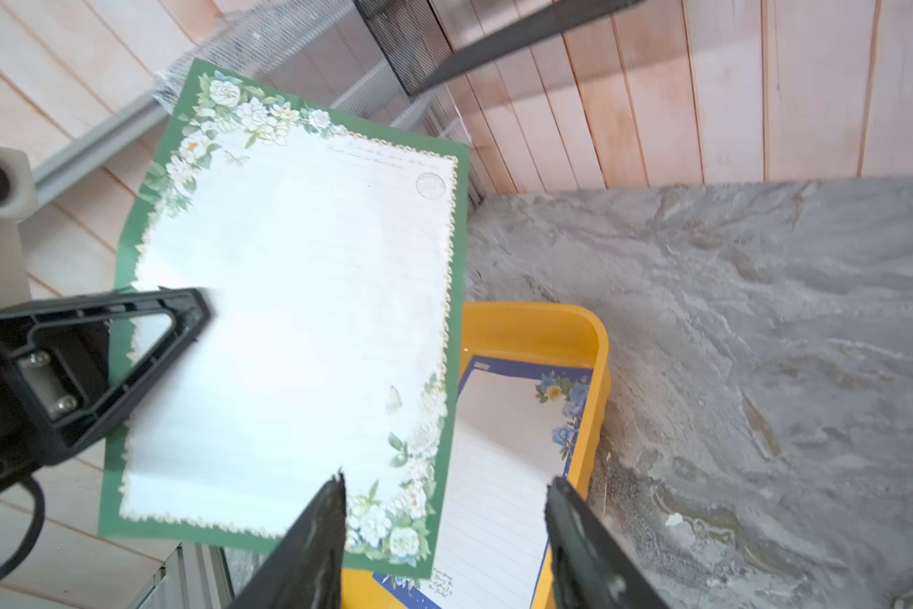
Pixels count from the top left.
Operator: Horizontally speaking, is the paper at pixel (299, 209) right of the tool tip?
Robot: Nope.
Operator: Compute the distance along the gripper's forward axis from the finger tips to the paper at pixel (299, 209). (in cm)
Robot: Roughly 12.7 centimeters.
